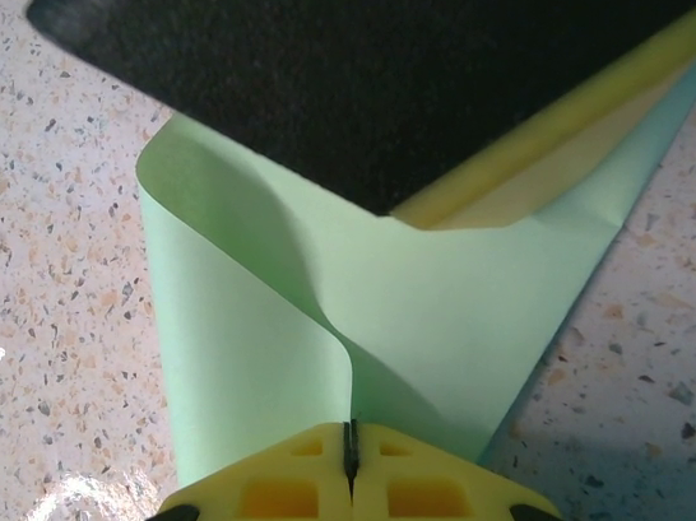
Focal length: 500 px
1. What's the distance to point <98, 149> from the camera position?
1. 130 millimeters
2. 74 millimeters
1
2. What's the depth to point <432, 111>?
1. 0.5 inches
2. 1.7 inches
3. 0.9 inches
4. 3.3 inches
2
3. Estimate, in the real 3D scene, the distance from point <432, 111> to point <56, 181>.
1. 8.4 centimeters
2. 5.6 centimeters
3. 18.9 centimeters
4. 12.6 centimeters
4
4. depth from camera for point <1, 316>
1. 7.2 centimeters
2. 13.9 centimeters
2
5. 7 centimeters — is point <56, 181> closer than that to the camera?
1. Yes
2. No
2
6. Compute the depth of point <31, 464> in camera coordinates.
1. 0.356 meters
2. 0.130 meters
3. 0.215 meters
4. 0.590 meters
2
